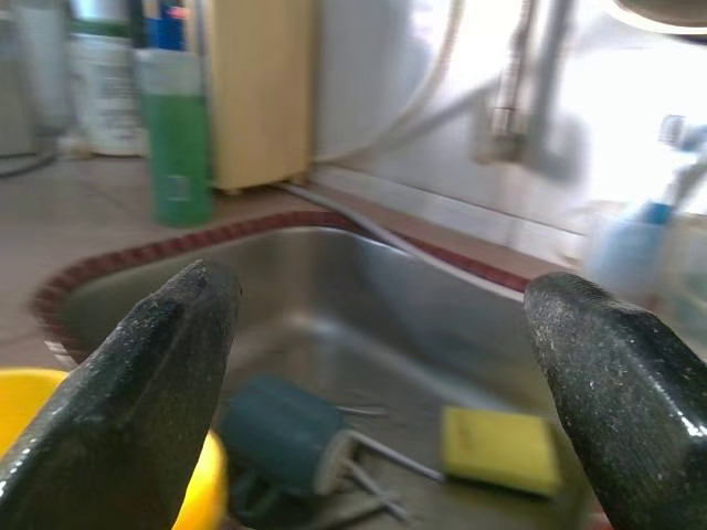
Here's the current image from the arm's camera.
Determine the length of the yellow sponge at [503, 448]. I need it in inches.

~3.9 inches.

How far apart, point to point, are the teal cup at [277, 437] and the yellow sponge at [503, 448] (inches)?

~7.8 inches.

